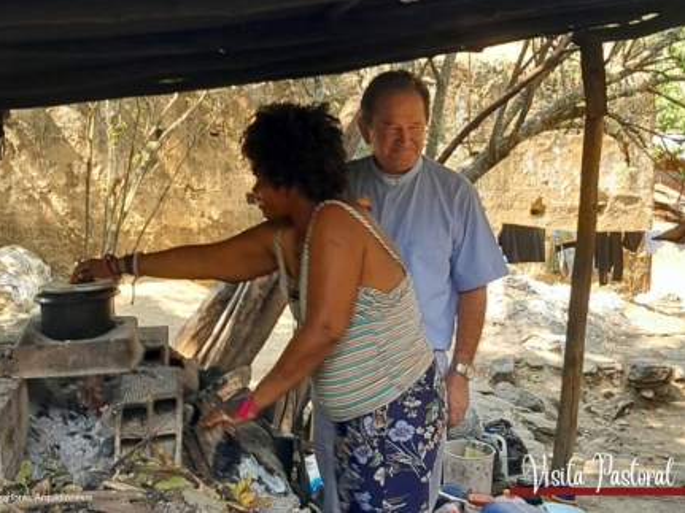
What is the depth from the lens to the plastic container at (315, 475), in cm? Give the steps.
Edges: (308, 455), (318, 490)
Real size parallel to the image plane ≈ 15.6 cm
Size in pixels = √((318 - 308)² + (490 - 455)²) = 36 px
Focal length ≈ 750 px
Distance from the camera = focal length · real size / size in pixels = 750 · 15.6 / 36 = 325.0 cm
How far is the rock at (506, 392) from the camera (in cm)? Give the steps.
Edges: (494, 385), (518, 397)
Real size parallel to the image plane ≈ 27.4 cm
Size in pixels = √((518 - 494)² + (397 - 385)²) = 27 px
Distance from the camera = focal length · real size / size in pixels = 750 · 27.4 / 27 = 761.1 cm
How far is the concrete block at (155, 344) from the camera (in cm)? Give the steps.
Edges: (164, 325), (164, 365)
Real size parallel to the image plane ≈ 16.1 cm
Size in pixels = 365 - 325 = 40 px
Distance from the camera = focal length · real size / size in pixels = 750 · 16.1 / 40 = 301.9 cm
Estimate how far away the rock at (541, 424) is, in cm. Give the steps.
Edges: (521, 415), (555, 431)
Real size parallel to the image plane ≈ 33.3 cm
Size in pixels = √((555 - 521)² + (431 - 415)²) = 38 px
Distance from the camera = focal length · real size / size in pixels = 750 · 33.3 / 38 = 657.2 cm
